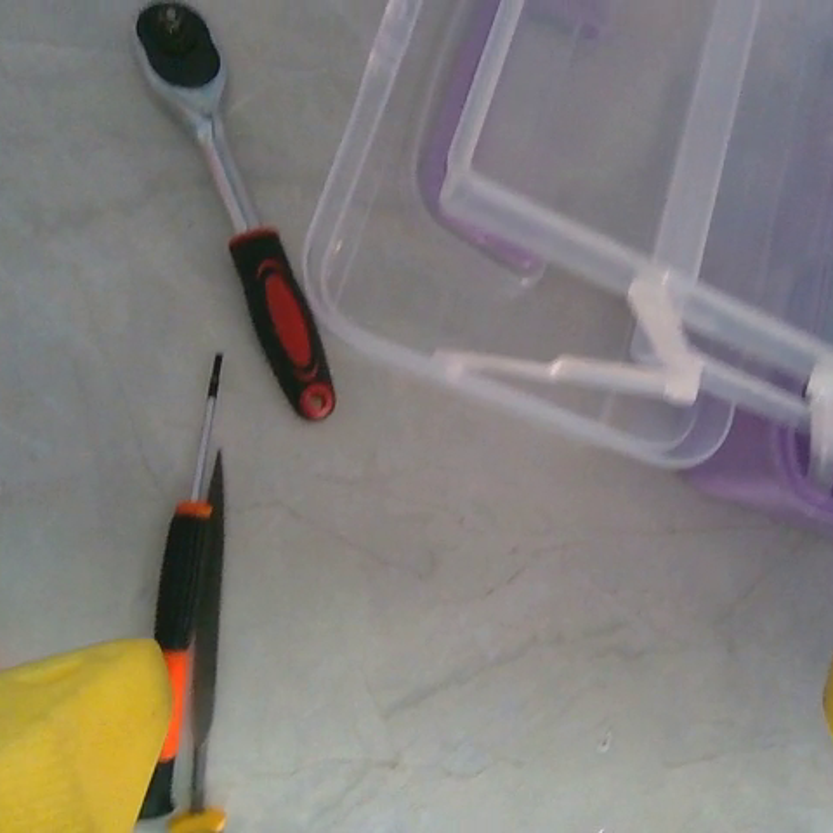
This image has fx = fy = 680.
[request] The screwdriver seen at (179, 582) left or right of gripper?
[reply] left
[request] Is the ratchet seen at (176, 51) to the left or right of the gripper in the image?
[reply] left
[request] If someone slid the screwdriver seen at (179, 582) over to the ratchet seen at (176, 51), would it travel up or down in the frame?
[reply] up
